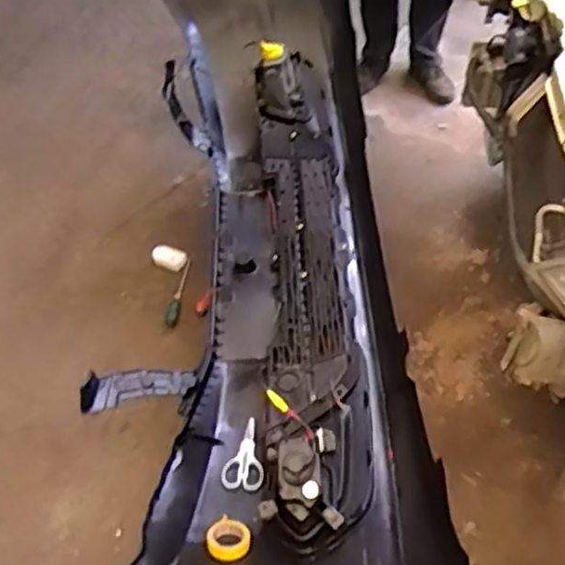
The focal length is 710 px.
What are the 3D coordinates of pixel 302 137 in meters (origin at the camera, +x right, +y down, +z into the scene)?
(0.057, -0.412, 1.986)

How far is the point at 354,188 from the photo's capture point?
6.129ft

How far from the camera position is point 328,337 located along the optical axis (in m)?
1.527

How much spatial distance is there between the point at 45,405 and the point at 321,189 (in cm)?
93.9

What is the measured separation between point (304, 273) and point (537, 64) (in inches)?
26.73

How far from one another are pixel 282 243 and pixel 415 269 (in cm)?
54.9

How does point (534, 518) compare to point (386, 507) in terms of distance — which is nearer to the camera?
point (386, 507)

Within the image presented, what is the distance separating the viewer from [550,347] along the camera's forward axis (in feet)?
4.020

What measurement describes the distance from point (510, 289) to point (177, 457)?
1117mm

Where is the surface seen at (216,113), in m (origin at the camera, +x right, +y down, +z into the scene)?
(-0.196, -0.498, 2.051)

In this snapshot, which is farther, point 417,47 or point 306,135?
point 417,47

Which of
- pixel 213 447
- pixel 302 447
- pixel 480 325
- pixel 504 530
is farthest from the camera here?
pixel 480 325

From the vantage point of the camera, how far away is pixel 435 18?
2655mm

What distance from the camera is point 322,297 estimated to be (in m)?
1.601

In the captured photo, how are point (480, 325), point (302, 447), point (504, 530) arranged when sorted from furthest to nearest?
point (480, 325) → point (504, 530) → point (302, 447)

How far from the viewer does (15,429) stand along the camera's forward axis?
1.883 meters

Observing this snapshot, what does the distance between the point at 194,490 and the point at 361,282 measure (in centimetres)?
61.0

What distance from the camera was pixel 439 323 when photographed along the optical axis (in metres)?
1.983

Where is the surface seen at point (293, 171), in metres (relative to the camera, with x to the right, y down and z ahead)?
(0.029, -0.305, 1.916)

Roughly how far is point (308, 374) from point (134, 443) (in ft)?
1.845

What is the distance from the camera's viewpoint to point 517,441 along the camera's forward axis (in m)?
1.689

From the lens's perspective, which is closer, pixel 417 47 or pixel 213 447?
pixel 213 447

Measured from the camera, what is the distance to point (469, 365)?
1.862m
